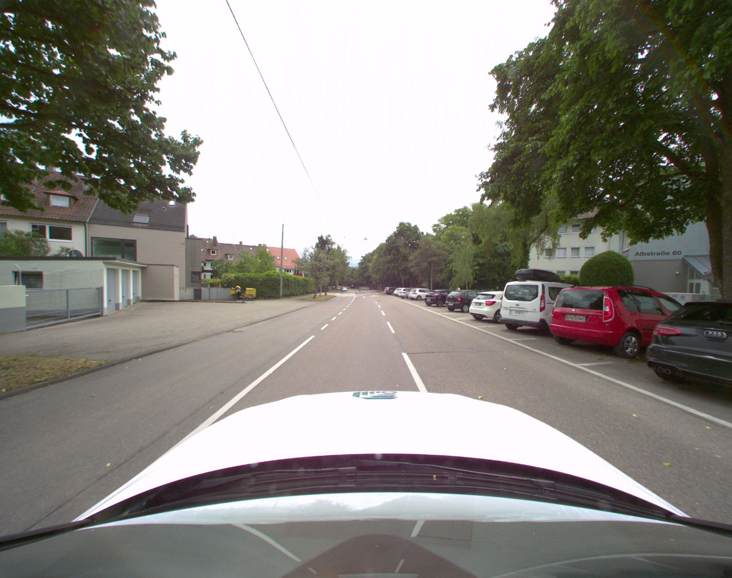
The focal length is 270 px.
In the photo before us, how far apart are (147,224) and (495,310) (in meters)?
33.0

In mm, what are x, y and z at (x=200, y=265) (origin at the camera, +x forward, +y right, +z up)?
(29675, -18498, 2367)

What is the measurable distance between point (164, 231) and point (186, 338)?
85.0 ft

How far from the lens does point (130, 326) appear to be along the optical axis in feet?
32.5

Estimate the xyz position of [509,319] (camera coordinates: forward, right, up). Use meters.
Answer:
(9.59, 4.84, -1.12)

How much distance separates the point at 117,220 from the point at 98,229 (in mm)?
1782

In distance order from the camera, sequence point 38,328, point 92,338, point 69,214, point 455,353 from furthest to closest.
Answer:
point 69,214 → point 38,328 → point 92,338 → point 455,353

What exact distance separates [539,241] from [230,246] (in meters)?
63.8

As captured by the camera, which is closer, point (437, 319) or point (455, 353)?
point (455, 353)

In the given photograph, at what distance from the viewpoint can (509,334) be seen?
8997 millimetres

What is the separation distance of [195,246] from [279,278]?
9283 mm

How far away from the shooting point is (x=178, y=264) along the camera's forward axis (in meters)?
28.6

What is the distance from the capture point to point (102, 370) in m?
5.13

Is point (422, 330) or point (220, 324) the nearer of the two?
point (422, 330)

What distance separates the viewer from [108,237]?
25.7 metres

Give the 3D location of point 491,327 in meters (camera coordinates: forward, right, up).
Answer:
(10.66, 4.67, -1.54)

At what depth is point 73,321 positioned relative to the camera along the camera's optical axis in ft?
33.7

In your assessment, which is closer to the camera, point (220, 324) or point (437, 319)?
point (220, 324)

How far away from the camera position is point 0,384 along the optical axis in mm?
4004

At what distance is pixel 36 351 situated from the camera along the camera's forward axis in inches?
236

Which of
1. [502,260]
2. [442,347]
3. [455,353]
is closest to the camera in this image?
[455,353]

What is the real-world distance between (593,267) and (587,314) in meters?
15.4

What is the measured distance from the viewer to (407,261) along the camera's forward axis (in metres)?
52.6
